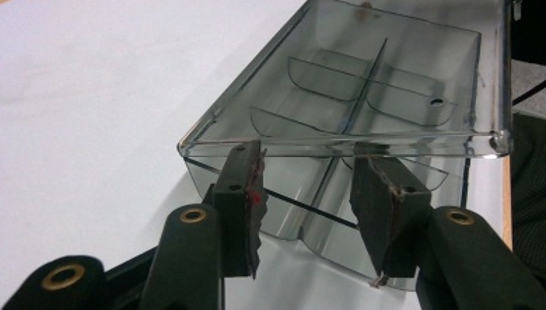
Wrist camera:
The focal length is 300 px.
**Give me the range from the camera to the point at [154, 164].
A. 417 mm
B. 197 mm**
B.

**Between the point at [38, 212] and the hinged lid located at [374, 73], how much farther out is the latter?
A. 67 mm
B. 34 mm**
A.

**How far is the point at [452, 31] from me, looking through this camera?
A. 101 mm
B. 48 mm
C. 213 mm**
C.

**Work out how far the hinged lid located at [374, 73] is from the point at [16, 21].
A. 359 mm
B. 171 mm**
A.

